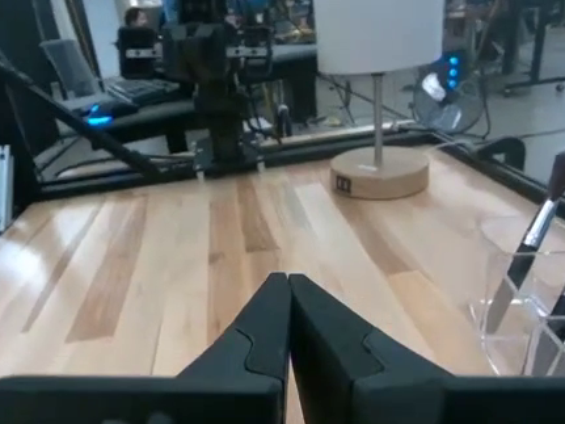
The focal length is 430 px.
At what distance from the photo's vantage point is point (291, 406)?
296mm

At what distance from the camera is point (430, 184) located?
24.57 inches

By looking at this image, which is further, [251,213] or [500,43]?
[500,43]

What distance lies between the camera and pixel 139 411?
0.04 meters

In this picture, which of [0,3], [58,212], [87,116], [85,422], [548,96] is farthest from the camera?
[548,96]

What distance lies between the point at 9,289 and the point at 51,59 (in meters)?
3.16

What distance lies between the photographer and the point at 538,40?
4484mm

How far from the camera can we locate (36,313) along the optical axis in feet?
1.37

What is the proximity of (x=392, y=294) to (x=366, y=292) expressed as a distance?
0.02 metres

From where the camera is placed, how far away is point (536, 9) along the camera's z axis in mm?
4376

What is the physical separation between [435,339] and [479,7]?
15.759 feet

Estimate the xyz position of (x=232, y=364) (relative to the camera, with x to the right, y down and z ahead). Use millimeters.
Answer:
(-7, 22, 61)

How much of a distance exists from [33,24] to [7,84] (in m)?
3.38

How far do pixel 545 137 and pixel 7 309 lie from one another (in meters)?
3.79

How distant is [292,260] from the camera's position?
473 mm

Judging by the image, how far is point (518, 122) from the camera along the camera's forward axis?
3.69m

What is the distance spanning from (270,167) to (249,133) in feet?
0.24

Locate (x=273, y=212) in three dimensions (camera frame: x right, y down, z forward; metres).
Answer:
(-0.014, 0.000, 0.592)

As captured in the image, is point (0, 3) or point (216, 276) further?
point (0, 3)

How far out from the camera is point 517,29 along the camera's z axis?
442.3cm

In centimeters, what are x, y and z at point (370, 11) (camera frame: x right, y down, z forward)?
(10.0, -23.2, 50.3)

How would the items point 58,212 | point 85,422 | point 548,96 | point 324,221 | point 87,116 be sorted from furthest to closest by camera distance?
point 548,96 > point 87,116 > point 58,212 > point 324,221 > point 85,422

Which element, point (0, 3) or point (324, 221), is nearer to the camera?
point (324, 221)
